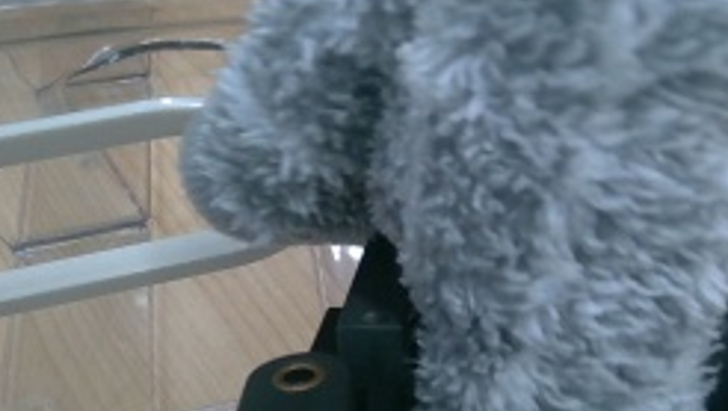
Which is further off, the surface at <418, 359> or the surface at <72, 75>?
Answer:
The surface at <72, 75>.
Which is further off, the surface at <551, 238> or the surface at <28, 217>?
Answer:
The surface at <28, 217>.
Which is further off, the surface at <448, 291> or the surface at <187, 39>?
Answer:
The surface at <187, 39>.
